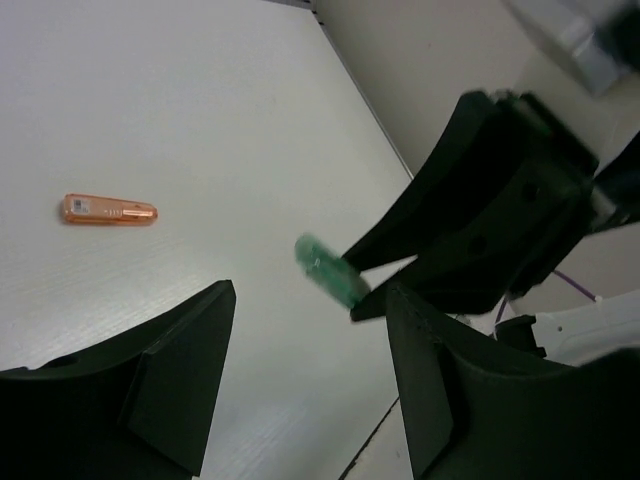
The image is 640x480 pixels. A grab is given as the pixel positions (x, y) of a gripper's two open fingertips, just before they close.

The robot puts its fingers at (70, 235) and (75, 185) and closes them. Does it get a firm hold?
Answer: Yes

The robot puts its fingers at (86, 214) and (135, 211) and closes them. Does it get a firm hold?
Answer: No

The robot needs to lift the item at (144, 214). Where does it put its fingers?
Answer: [[110, 192], [113, 234]]

